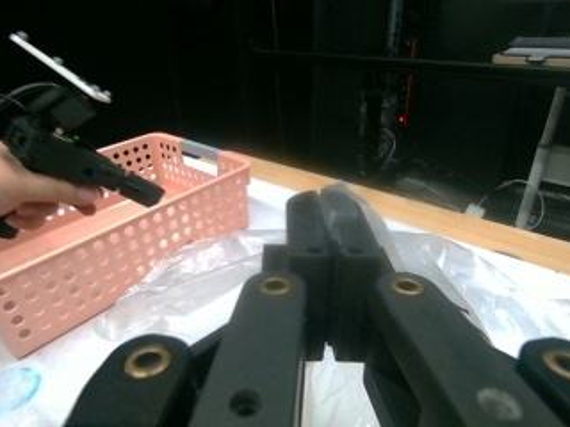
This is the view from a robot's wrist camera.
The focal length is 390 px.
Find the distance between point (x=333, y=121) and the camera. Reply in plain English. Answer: I'd estimate 162cm.
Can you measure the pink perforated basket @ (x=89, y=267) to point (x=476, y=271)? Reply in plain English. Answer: Straight line: 34cm.
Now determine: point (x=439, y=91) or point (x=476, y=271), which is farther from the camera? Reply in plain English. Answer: Point (x=439, y=91), I'd say.
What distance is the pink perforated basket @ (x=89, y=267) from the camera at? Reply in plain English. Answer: 33cm.
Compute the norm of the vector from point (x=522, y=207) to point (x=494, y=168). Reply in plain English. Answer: The distance is about 24cm.
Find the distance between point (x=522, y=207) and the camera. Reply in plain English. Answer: It's about 154cm away.
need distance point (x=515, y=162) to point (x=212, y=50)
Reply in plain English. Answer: roughly 132cm
